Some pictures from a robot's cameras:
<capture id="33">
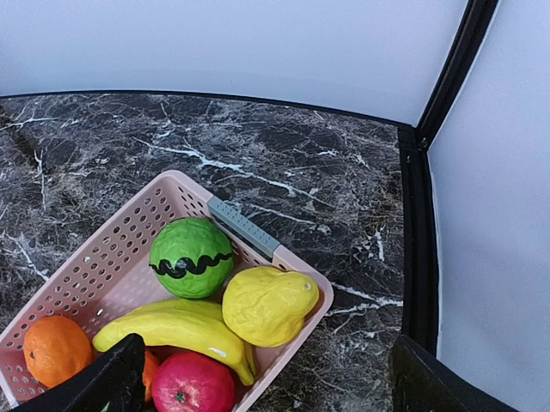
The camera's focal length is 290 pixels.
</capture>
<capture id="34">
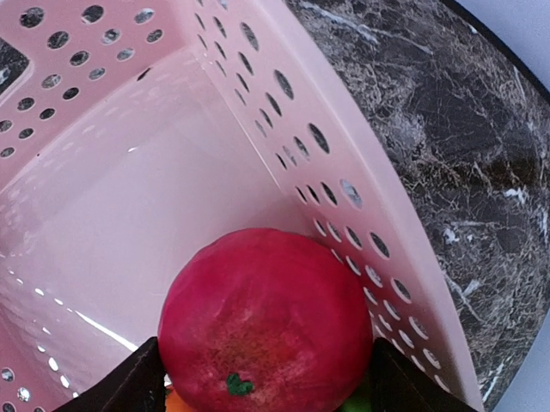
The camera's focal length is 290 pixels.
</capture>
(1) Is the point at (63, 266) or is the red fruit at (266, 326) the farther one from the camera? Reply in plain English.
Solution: I'd go with the point at (63, 266).
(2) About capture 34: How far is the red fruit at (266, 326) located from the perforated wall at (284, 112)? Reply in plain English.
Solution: Straight line: 58 millimeters.
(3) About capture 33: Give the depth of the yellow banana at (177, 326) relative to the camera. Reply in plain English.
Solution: The depth is 225 millimeters.
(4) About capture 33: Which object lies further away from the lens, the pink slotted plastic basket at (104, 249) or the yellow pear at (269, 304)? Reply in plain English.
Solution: I'd go with the pink slotted plastic basket.
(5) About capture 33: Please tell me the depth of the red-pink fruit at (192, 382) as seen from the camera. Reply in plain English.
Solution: That's 199 millimeters.
